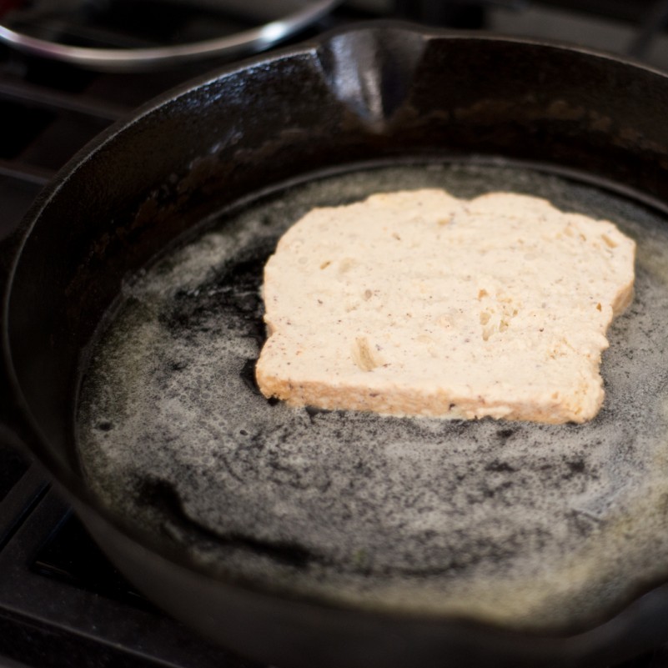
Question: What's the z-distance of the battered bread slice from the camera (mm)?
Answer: 472 millimetres

